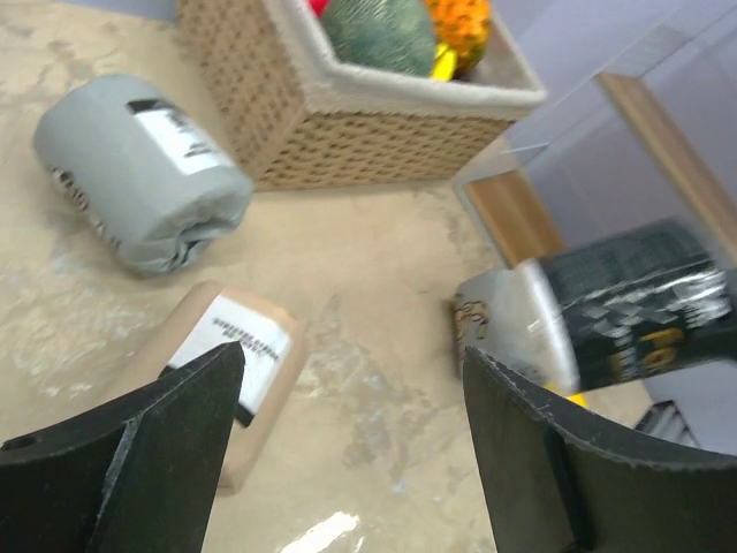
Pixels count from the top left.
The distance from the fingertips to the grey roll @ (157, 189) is 231mm.
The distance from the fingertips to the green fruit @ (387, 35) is 343mm.
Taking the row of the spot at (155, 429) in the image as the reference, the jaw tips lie above it.
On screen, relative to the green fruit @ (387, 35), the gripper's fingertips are lower.
